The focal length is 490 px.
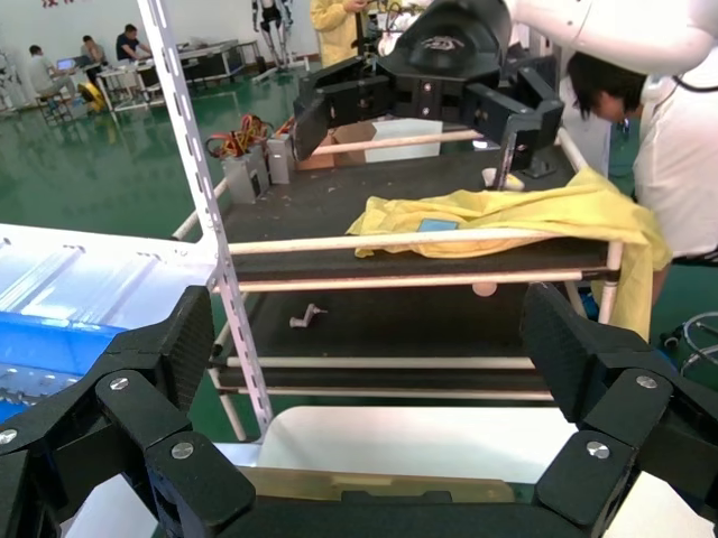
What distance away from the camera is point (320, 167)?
1.703 m

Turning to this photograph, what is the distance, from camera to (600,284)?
135.6 centimetres

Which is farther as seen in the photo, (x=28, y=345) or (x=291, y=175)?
(x=291, y=175)

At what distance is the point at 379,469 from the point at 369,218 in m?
0.682

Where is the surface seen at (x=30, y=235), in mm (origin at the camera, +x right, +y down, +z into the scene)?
(-477, -48, 684)

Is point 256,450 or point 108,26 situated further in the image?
point 108,26

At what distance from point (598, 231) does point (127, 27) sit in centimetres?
612.0

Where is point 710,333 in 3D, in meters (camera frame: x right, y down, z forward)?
(1.346, 0.248, 1.915)

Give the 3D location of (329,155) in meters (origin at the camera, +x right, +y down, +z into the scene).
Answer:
(-0.106, -0.395, 1.698)

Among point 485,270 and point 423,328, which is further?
point 423,328

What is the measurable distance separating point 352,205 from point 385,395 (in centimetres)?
55.8

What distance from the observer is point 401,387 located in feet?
4.594

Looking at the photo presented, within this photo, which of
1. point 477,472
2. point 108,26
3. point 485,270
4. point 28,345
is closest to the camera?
point 28,345

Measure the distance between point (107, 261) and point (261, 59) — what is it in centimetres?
586.3

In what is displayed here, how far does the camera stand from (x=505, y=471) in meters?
0.727

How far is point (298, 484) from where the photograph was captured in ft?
2.153

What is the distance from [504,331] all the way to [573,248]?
36.5cm

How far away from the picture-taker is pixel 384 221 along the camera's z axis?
1228 millimetres

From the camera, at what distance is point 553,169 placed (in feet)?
5.394

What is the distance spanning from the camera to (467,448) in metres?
0.757

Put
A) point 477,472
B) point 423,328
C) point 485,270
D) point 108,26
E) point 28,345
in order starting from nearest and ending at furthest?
1. point 28,345
2. point 477,472
3. point 485,270
4. point 423,328
5. point 108,26

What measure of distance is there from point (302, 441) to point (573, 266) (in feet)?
2.656

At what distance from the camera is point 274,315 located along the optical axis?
153.2 centimetres
